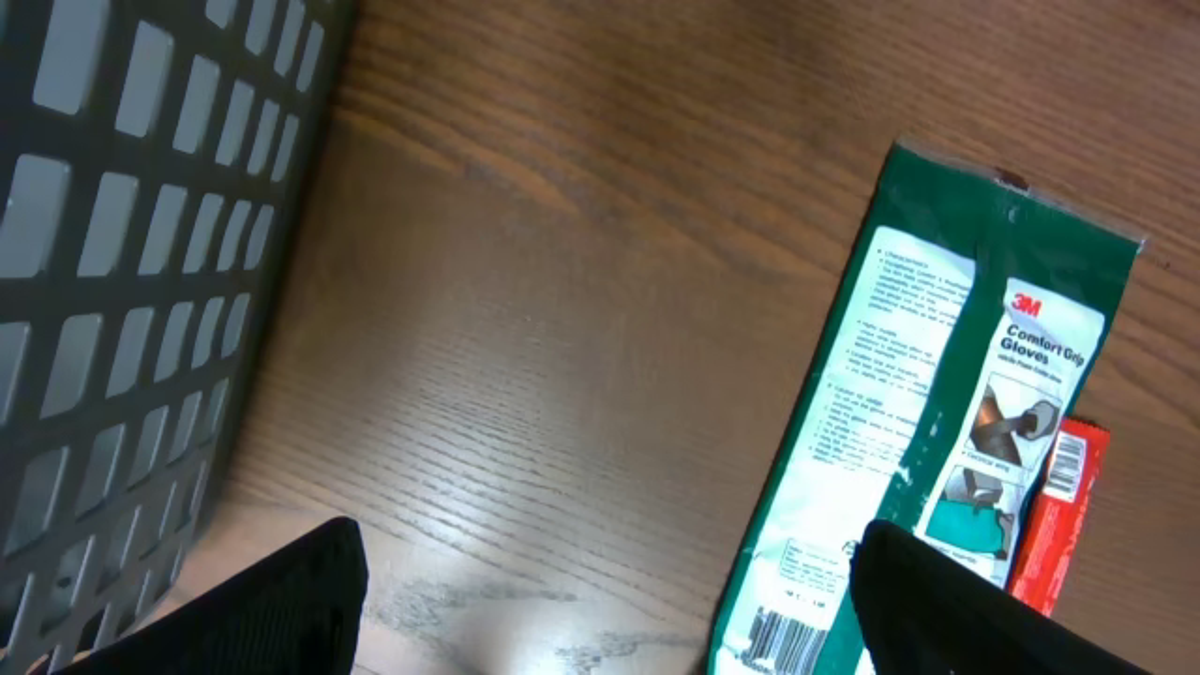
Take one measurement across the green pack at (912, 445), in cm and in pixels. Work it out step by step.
Real size ~ 12.3 cm
Edge pixels: (797, 402), (1030, 490)
Size in the image = sqrt((1030 - 797)**2 + (490 - 402)**2) = 249 px
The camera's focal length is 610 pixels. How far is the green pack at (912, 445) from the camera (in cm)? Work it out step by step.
Depth = focal length * real size / size in the image = 610 * 12.3 / 249 = 30.1 cm
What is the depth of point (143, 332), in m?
0.177
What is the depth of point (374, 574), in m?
0.305
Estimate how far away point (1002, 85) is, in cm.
29.4
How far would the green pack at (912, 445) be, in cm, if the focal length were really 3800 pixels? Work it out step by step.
Depth = focal length * real size / size in the image = 3800 * 12.3 / 249 = 187.7 cm
